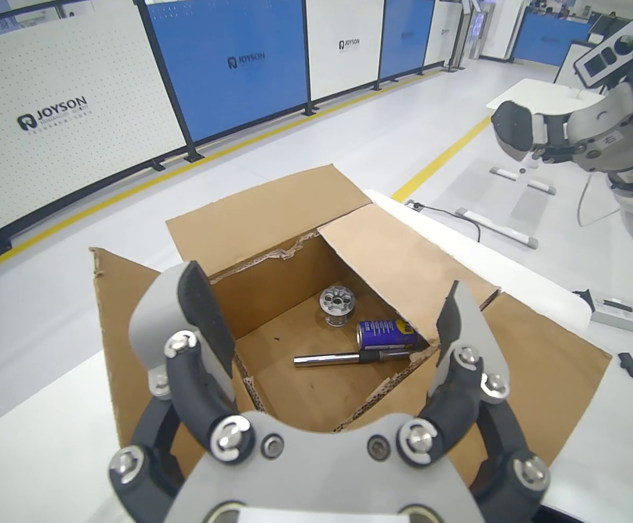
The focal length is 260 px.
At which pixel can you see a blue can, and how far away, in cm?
(387, 333), 38.5 cm

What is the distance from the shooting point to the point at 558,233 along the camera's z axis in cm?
144.5

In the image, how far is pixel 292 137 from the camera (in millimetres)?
2557

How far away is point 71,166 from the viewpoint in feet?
5.534

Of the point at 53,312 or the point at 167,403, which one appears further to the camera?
the point at 53,312

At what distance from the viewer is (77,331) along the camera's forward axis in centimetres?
115.2

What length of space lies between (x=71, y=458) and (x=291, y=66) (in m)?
3.121

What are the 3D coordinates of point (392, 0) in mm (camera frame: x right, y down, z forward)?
(902, -3155, 2906)

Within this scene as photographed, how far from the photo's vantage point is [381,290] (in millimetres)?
312

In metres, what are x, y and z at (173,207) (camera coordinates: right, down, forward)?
(-1.012, -0.379, 1.798)

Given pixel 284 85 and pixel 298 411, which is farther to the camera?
pixel 284 85

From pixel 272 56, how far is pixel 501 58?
473.5 cm

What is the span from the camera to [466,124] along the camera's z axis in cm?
267.4

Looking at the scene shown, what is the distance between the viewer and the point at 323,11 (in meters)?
2.436

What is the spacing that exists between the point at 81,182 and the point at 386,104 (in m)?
3.230

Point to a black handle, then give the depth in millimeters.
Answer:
(325, 359), 389 millimeters

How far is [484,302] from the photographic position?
0.288 m

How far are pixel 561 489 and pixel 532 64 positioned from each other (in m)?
7.558
